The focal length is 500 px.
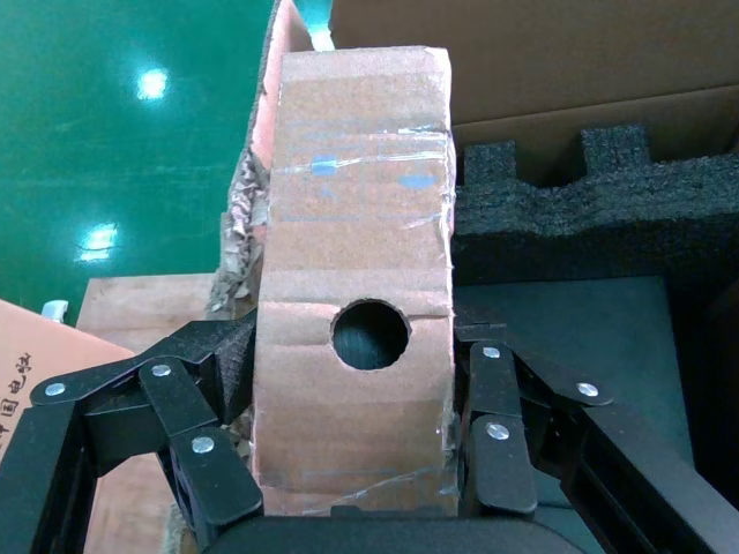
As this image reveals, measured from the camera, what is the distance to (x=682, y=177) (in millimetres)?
373

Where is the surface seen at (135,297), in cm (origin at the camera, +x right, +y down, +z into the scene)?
(-59.7, 5.2, 123.8)

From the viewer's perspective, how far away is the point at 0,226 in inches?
61.87

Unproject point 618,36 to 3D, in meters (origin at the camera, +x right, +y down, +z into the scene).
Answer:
(0.163, -0.159, 0.344)

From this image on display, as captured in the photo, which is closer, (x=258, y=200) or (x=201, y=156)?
(x=258, y=200)

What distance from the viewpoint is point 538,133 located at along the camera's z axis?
427mm

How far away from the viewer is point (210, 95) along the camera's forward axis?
143.7cm

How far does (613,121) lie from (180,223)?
1.173 m

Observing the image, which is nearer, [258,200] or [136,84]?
[258,200]

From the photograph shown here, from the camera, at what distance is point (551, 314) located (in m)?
0.464

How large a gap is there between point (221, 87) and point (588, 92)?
127.0 cm

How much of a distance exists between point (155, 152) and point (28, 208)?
20.15 inches

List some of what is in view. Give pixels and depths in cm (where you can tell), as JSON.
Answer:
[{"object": "black foam", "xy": [627, 196], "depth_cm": 37.9}, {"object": "box", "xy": [356, 196]}]

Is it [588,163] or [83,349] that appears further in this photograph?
[83,349]

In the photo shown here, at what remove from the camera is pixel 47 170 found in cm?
158.3

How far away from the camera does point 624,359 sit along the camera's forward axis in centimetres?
43.8

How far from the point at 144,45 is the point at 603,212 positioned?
5.442ft

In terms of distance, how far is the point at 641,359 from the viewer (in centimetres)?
43.6
